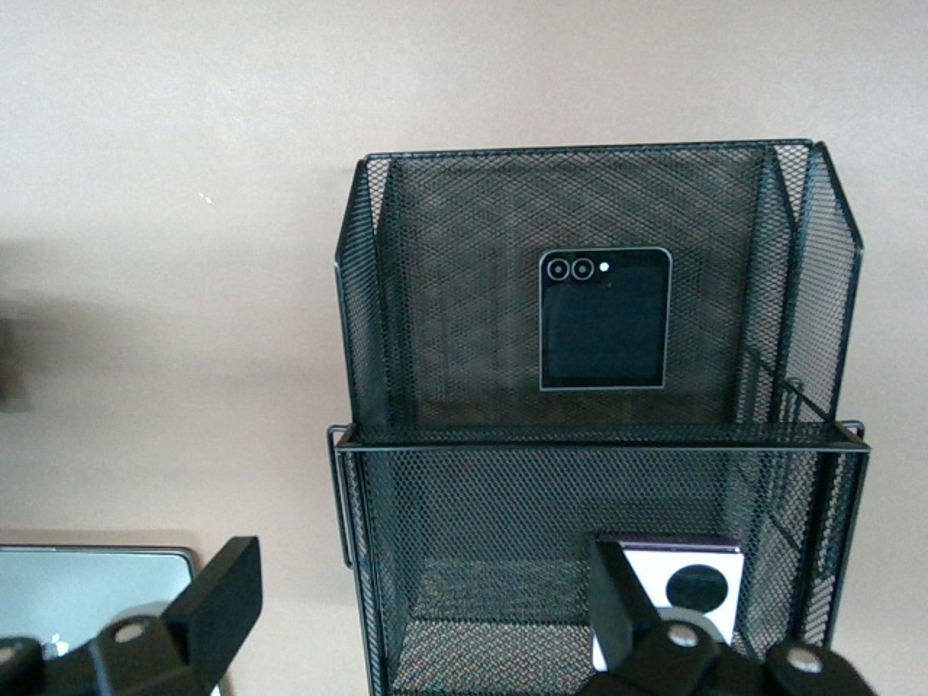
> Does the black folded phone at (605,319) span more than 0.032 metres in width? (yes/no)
Yes.
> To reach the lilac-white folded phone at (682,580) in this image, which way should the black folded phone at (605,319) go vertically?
Down.
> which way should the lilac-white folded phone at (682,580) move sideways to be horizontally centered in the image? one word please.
Left.
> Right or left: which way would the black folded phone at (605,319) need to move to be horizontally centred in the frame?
Left.
